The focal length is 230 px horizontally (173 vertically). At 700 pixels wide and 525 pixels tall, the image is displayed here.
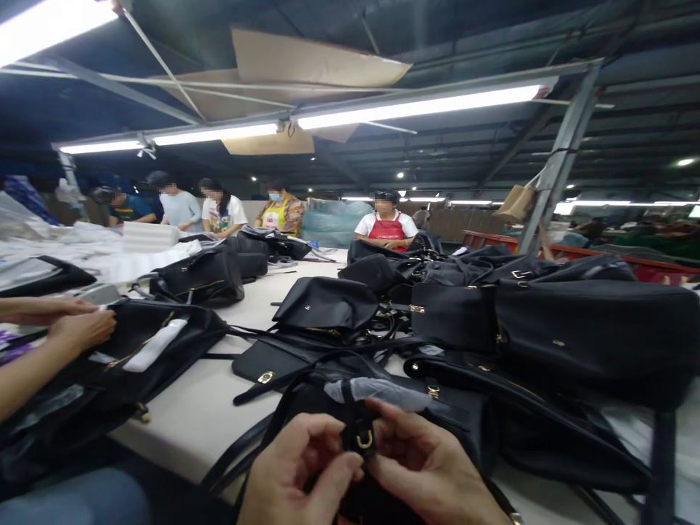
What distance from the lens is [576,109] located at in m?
0.969

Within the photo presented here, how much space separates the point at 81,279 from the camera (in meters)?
0.869

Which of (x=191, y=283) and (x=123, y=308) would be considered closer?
(x=123, y=308)

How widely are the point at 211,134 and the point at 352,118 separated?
3.409 feet

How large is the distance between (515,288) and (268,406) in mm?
552

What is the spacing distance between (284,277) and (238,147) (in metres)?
1.422

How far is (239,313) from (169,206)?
8.175ft

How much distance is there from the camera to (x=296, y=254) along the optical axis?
1426mm

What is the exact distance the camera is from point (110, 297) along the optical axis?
710 millimetres

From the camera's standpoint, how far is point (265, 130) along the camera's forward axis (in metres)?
1.418

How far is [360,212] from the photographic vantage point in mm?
3065

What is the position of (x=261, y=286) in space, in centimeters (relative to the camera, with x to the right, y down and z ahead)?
(-38.6, 13.5, 96.7)

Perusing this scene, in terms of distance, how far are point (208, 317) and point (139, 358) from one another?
0.482 ft

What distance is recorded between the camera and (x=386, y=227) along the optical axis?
1.839 meters

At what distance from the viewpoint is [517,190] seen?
3.827 ft

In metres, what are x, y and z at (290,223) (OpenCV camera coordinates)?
(-0.516, -0.446, 1.929)

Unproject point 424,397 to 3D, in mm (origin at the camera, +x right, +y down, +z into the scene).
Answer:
(75, 182, 242)

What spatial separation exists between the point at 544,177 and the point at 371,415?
1.465 m

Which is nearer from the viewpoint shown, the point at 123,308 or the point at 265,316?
the point at 123,308

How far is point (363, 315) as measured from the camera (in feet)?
2.152
